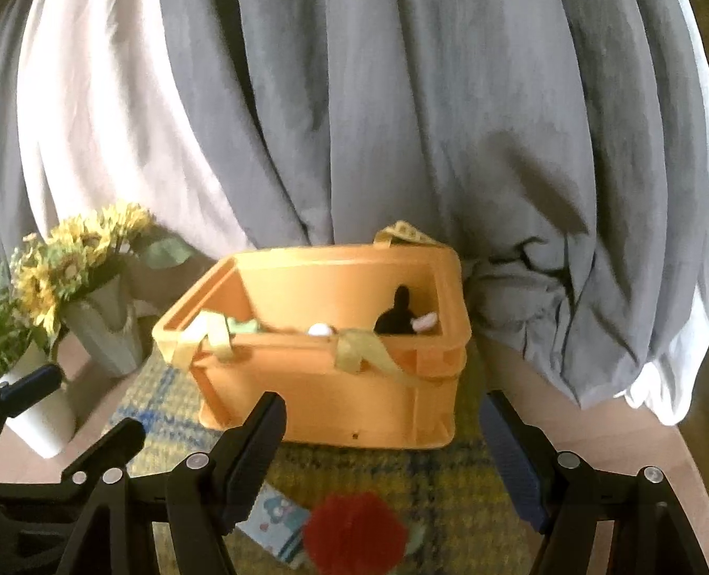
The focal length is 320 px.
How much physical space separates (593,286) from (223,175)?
1.600 feet

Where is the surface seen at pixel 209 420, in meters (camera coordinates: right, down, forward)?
(-0.169, 0.148, 0.320)

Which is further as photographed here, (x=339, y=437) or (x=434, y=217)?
(x=434, y=217)

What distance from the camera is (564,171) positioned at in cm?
25.3

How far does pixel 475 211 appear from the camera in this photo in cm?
38.6

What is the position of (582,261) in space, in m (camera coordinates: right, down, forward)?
(0.258, -0.034, 0.303)

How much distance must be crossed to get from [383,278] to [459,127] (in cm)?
20.3

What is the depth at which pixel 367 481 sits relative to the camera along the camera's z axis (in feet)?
0.853

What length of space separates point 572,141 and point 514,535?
1.189 ft

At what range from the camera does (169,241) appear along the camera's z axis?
0.452 m

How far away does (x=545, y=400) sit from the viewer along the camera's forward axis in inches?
12.56

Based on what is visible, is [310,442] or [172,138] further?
[172,138]

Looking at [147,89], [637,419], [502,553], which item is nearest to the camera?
[502,553]

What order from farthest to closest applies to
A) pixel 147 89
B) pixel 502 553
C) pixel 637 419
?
pixel 147 89, pixel 637 419, pixel 502 553

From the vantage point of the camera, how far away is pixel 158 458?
286 mm

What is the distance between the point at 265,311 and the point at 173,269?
0.241 meters

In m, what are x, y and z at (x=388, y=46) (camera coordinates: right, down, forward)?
(0.028, -0.253, 0.267)

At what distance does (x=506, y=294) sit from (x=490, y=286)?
26mm

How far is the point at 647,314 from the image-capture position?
214mm

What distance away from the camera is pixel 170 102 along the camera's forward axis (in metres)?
0.403

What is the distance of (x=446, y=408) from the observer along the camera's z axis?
0.286 meters

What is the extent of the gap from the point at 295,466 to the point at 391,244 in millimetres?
270

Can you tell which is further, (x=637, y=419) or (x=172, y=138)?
(x=172, y=138)
